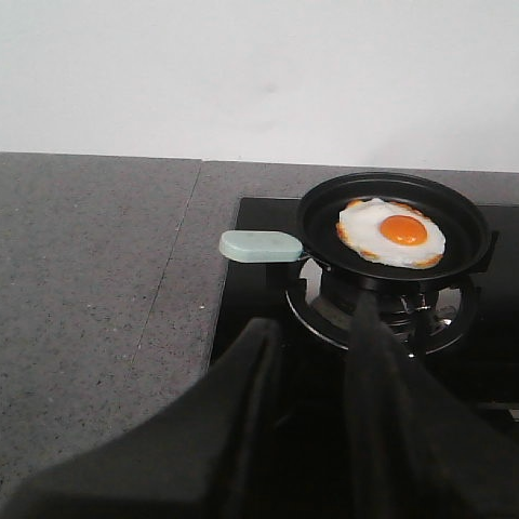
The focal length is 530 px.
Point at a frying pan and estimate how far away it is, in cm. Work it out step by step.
Location: (324, 227)
Endpoints: (297, 228), (490, 238)
Span in the image = sqrt((490 - 297)^2 + (238 - 228)^2) = 193 px
Real span ≈ 15.5 cm
Depth = focal length * real span / span in the image = 530 * 15.5 / 193 = 42.6 cm
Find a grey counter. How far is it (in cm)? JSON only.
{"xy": [85, 271], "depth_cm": 50.8}
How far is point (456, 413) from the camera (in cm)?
8.2
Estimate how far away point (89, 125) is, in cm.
67.9
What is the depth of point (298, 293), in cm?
47.1
